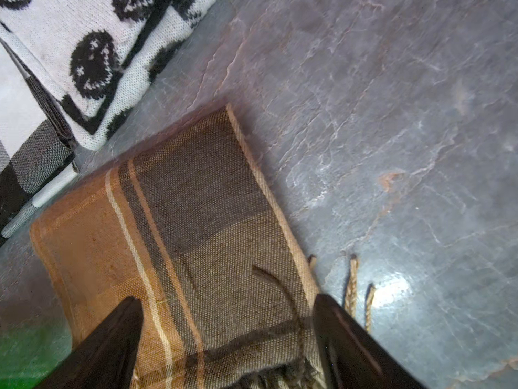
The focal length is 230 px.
How should I move, left or right, to get my gripper in line with the brown plaid cloth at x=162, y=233?
[A] left
[B] right
Answer:
A
What depth does the camera see the brown plaid cloth at?
[A] 223 millimetres
[B] 84 millimetres
[C] 52 millimetres
[D] 137 millimetres
Answer:
A
